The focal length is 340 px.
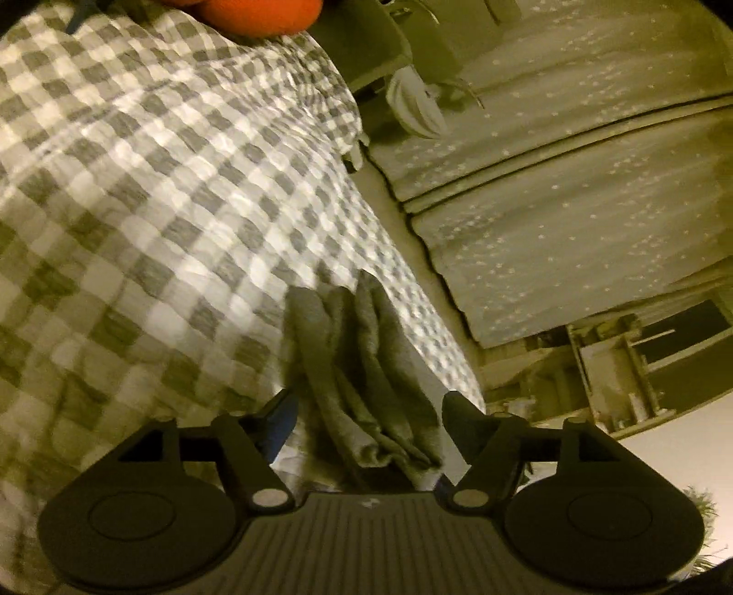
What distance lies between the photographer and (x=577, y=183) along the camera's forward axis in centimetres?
153.1

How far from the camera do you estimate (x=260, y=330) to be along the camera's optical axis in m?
0.177

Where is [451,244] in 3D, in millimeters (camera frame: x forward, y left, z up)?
(1927, -481, 433)

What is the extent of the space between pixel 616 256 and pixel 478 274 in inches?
37.64

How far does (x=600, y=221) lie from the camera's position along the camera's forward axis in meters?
1.623

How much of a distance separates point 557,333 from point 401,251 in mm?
1398

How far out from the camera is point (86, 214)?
10.0cm

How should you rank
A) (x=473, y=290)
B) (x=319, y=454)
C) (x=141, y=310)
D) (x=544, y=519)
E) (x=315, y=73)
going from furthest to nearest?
(x=473, y=290), (x=315, y=73), (x=319, y=454), (x=141, y=310), (x=544, y=519)

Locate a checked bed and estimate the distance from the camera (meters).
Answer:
[151, 219], 0.129 meters

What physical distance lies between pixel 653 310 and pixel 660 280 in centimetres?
36.8

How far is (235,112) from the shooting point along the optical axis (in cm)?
19.3

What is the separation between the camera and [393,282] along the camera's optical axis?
363mm

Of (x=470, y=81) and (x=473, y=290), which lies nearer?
(x=470, y=81)

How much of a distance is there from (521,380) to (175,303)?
2.460 m

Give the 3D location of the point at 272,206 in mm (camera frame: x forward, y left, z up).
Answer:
(207, 63, 72)

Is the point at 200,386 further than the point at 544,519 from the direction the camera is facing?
Yes

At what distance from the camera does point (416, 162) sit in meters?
1.678

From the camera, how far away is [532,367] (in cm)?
224.2
